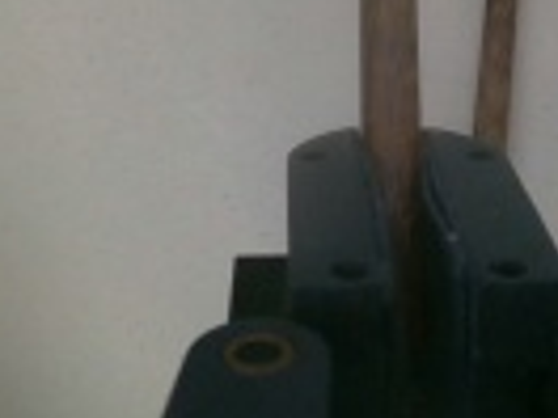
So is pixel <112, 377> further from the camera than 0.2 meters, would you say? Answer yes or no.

No.

